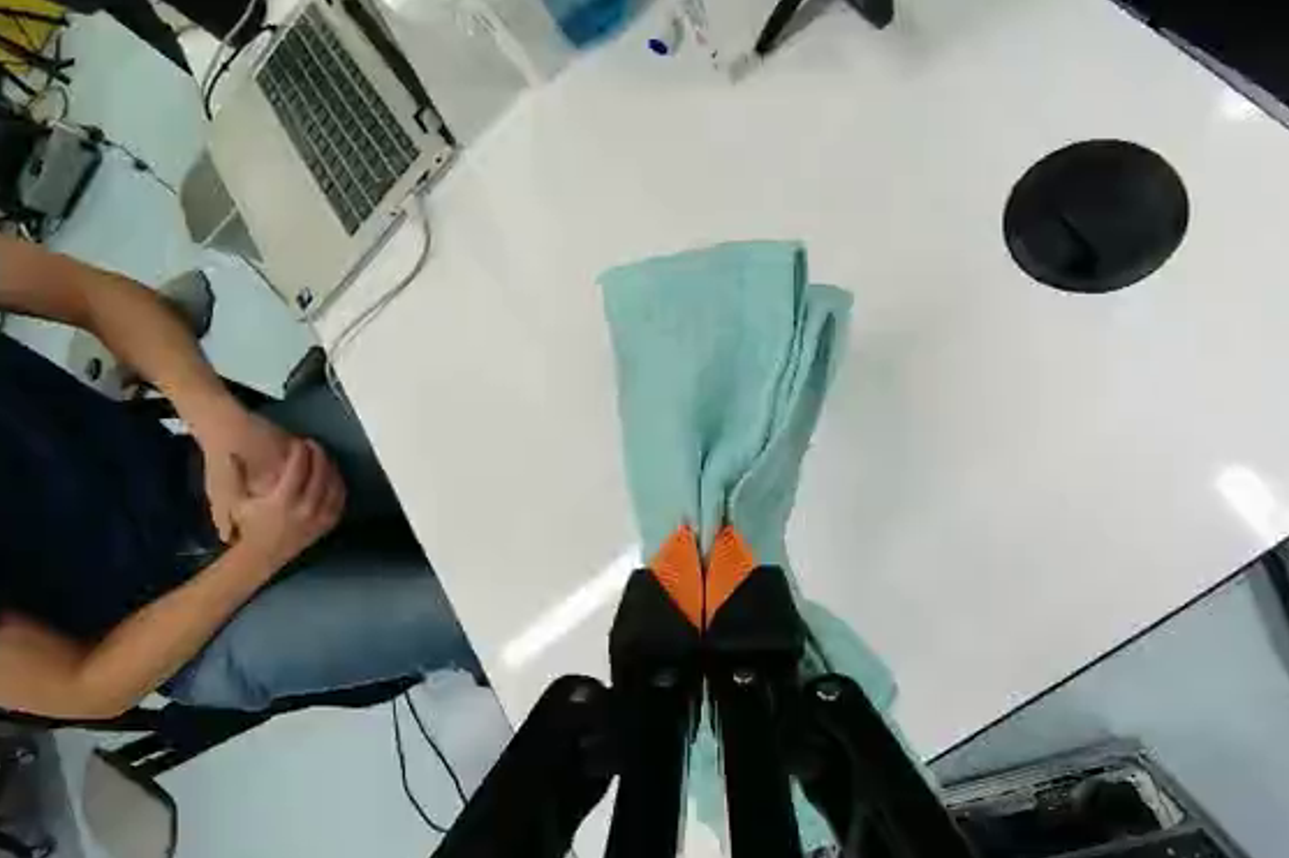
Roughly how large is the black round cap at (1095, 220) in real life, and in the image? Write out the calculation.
Physical span ~ 9.0 cm
Edge pixels: (1095, 139), (1095, 292)
Span in the image = 292 - 139 = 153 px
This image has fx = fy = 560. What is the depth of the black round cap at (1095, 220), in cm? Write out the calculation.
Distance = focal length * physical span / span in the image = 560 * 9.0 / 153 = 32.9 cm
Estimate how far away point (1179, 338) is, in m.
0.291
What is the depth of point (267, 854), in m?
1.561
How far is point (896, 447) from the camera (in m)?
0.335
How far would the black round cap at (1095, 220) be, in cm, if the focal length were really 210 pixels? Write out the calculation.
Distance = focal length * physical span / span in the image = 210 * 9.0 / 153 = 12.4 cm
